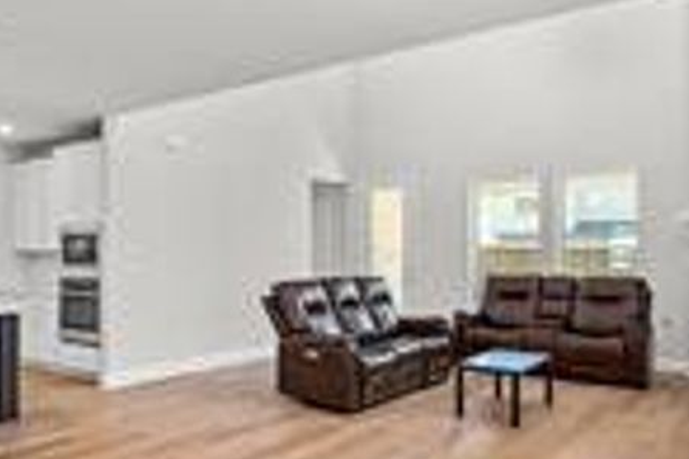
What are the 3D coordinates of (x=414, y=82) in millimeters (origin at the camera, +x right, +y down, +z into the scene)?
(855, -1911, 9460)

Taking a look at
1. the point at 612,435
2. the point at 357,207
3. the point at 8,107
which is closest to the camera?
the point at 612,435

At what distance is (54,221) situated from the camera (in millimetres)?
6702

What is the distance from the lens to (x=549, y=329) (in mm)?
7286

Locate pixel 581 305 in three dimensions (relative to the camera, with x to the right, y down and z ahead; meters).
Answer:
(2.27, 0.76, 7.36)

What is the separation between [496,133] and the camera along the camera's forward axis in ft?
28.9

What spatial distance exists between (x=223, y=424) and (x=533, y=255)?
4820 mm

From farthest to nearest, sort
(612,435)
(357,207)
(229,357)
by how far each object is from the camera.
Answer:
1. (357,207)
2. (229,357)
3. (612,435)

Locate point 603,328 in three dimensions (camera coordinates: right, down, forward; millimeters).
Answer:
(2387, 952, 7099)

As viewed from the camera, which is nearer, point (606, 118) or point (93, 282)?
point (93, 282)

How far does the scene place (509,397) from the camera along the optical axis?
605cm

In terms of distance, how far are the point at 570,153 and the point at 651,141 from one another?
0.80 meters

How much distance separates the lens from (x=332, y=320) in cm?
628

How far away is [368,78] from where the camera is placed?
9.79 m

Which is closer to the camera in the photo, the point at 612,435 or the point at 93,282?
the point at 612,435

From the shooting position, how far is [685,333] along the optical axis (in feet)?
25.0

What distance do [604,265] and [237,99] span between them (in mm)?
4421

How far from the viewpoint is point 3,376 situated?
485cm

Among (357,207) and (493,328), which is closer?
(493,328)

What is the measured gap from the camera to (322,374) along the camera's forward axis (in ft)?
18.1

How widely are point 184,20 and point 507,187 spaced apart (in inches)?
225

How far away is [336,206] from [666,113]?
4.00 m

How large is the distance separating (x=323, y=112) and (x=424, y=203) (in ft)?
5.76
